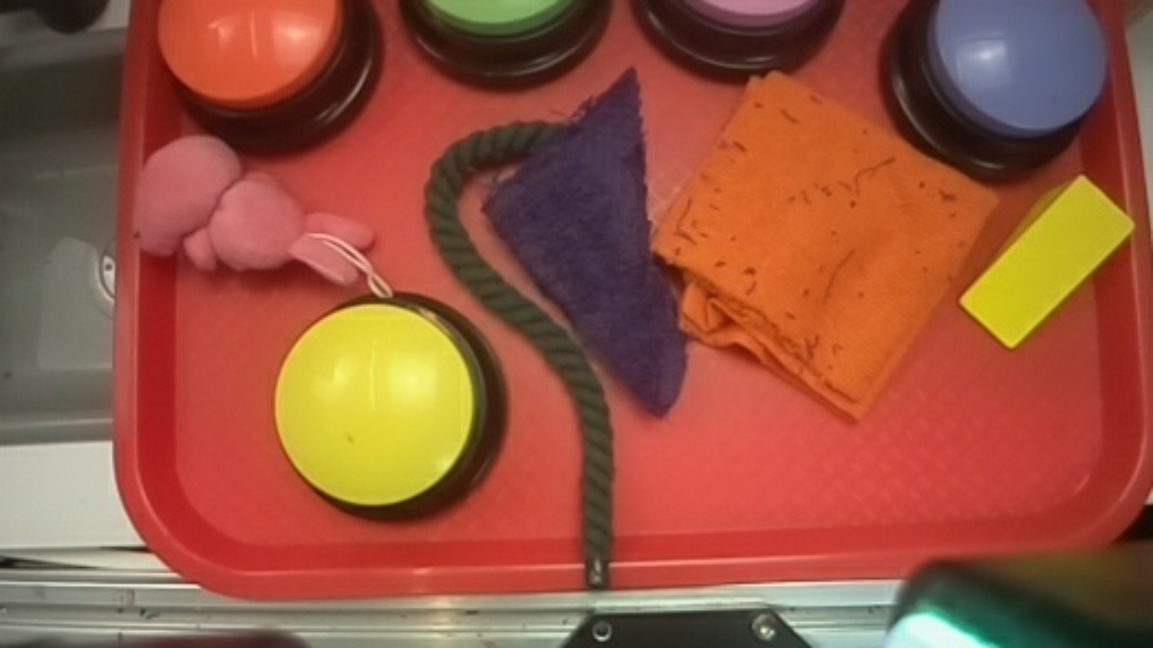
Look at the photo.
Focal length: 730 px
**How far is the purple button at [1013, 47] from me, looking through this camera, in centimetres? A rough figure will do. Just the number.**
26

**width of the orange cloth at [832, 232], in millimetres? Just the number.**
105

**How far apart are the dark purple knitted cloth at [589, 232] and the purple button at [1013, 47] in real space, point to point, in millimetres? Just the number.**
172

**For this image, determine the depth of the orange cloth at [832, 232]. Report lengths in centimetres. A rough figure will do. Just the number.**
27

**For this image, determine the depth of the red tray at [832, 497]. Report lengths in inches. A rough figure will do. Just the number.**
11

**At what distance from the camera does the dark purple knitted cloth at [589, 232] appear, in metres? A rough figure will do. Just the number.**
0.27

